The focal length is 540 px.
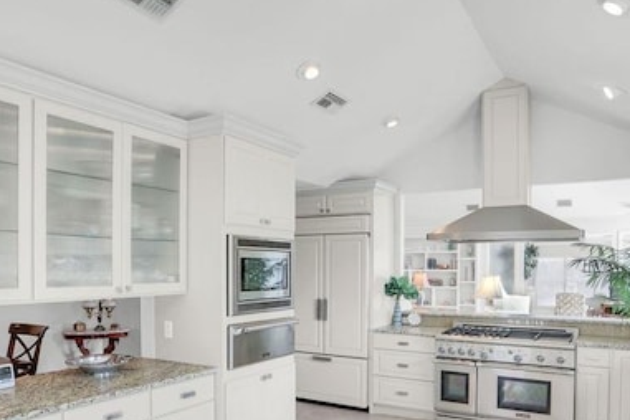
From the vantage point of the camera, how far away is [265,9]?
2.90m

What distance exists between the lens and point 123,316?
203 inches

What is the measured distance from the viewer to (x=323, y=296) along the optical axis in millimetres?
5534

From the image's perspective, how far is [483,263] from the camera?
9.39 meters

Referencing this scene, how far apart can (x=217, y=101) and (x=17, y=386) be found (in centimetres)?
200

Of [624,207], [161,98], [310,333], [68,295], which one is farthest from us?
[624,207]

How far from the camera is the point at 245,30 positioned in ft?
9.83

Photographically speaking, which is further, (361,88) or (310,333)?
(310,333)

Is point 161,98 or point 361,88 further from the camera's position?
point 361,88

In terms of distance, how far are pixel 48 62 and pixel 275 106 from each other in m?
1.49

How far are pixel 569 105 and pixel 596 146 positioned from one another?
1.53 ft

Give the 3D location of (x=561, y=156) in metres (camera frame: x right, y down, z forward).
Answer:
(2.31, -0.49, 5.24)

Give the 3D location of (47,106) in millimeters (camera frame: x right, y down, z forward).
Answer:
(-1370, -523, 2708)

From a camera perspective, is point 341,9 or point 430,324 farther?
point 430,324

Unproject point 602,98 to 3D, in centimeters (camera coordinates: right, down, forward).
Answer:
(223, -86, 439)

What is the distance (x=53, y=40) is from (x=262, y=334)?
85.0 inches

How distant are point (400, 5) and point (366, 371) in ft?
11.3

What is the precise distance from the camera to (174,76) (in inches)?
122

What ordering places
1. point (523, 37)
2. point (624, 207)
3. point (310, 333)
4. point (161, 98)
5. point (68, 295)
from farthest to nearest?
1. point (624, 207)
2. point (310, 333)
3. point (523, 37)
4. point (161, 98)
5. point (68, 295)

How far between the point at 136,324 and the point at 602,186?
5.73 meters

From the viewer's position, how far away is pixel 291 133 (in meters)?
4.13

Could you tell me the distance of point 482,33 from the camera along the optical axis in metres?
4.17

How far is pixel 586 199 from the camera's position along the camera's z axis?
749 cm
